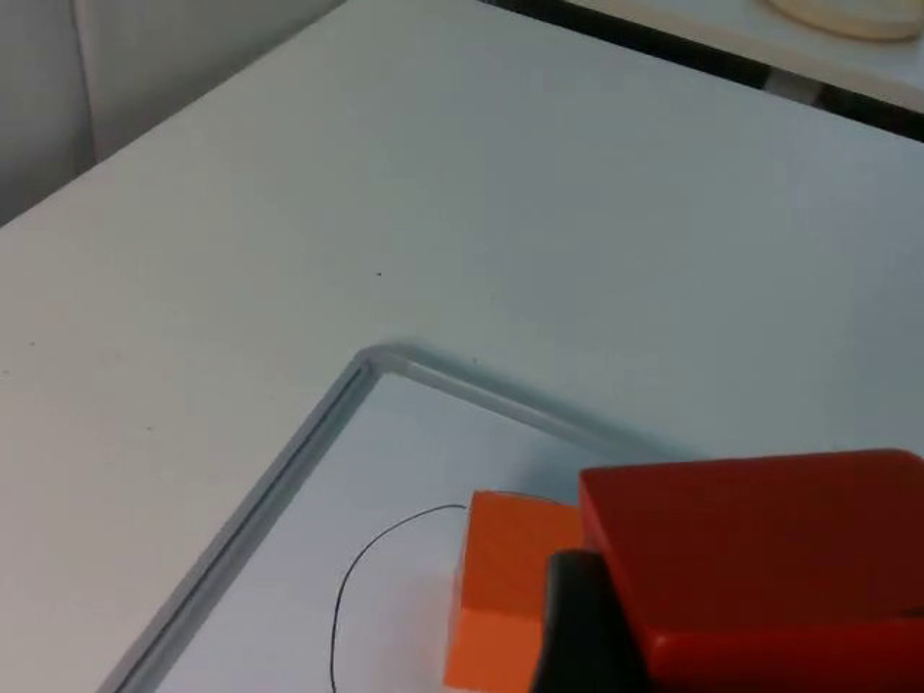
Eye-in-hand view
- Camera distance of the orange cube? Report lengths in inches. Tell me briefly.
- Approximately 11.7 in.
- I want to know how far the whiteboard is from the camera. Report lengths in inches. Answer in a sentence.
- The depth is 16.0 in.
